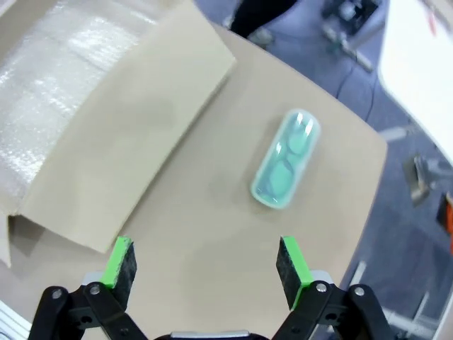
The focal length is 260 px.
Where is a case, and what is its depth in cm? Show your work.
Pixel: (287, 159)
Edges: (268, 149), (305, 167)
Apparent size = √((305 − 268)² + (167 − 149)²) = 41 px
Real size ≈ 6.3 cm
Distance from the camera = focal length × real size ÷ apparent size = 260 × 6.3 ÷ 41 = 40.0 cm
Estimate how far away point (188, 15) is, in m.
0.290
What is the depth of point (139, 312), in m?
0.322
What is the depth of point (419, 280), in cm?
150.2
